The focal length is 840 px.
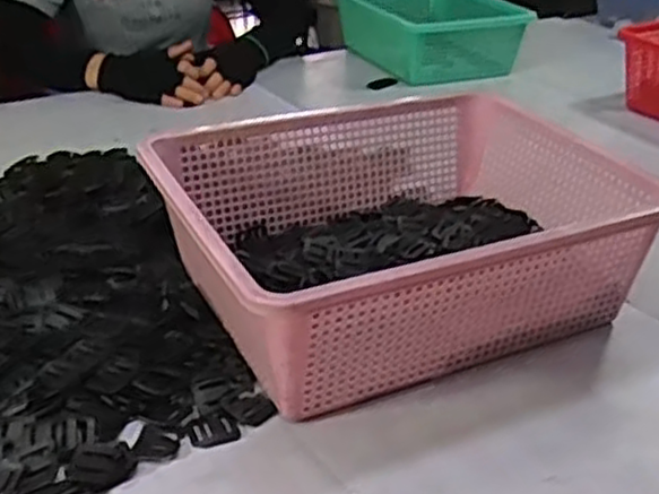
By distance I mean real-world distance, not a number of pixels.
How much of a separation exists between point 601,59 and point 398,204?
91.3 cm

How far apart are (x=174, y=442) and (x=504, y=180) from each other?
0.439 m

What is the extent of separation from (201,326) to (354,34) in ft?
2.885

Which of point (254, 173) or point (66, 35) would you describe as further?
point (66, 35)

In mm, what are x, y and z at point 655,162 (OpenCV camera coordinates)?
(428, -111, 1090)

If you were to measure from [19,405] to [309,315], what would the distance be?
226 mm

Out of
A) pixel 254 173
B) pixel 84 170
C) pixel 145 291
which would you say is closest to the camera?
pixel 145 291

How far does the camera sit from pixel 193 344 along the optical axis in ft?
2.195

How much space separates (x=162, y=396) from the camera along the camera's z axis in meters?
0.623

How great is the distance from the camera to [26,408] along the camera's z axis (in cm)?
60.0

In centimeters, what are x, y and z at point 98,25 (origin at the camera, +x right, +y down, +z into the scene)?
(-39.0, -37.5, 144.3)

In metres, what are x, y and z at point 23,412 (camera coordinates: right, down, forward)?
(-0.214, 0.116, 0.598)

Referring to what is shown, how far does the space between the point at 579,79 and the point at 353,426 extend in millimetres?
1211

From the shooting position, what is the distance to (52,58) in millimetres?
1440

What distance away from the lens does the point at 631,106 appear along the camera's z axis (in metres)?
1.209

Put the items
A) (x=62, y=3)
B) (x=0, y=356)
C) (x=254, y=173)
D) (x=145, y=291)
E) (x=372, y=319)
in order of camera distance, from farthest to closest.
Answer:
(x=62, y=3) → (x=254, y=173) → (x=145, y=291) → (x=0, y=356) → (x=372, y=319)

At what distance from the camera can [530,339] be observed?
2.245 feet

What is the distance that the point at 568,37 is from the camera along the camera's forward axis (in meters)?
1.627

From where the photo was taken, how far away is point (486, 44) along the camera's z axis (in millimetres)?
1377

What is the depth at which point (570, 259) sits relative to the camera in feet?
2.080

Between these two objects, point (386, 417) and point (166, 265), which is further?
point (166, 265)

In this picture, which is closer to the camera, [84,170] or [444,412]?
[444,412]

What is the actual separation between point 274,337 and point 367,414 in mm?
117
